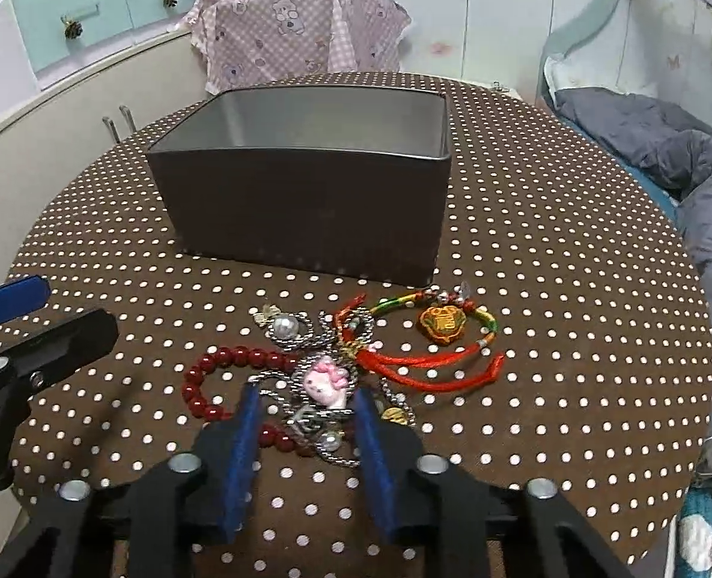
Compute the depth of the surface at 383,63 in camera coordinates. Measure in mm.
About 1239 millimeters

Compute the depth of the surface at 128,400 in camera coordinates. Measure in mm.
About 133 millimeters

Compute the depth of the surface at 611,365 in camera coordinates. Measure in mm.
About 145 millimeters

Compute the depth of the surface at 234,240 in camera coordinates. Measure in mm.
About 182 millimeters

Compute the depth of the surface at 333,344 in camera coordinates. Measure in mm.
About 154 millimeters

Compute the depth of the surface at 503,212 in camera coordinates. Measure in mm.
About 222 millimeters

